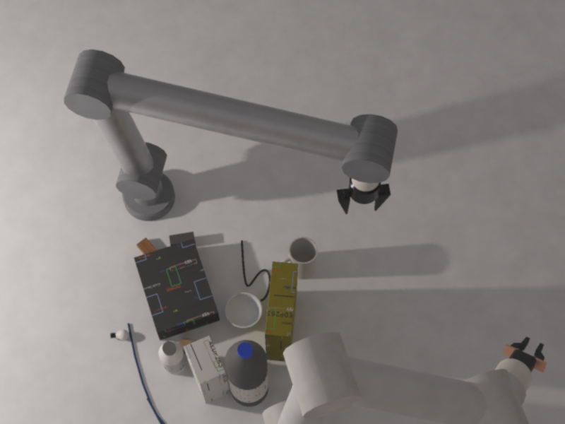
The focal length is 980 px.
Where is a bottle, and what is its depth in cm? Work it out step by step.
Location: (247, 372)
Opposite edges: (227, 374), (267, 371)
Size in pixels = √((267 - 227)² + (374 - 371)²) = 40 px
True size ≈ 8.3 cm
Depth = focal length × true size / size in pixels = 980 × 8.3 / 40 = 203.4 cm
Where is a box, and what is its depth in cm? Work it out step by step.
Location: (280, 309)
Opposite edges: (267, 310), (295, 312)
Size in pixels = √((295 - 267)² + (312 - 310)²) = 28 px
True size ≈ 6.1 cm
Depth = focal length × true size / size in pixels = 980 × 6.1 / 28 = 213.5 cm
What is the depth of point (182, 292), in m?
2.292
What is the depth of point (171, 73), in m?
2.610
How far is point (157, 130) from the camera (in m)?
2.539
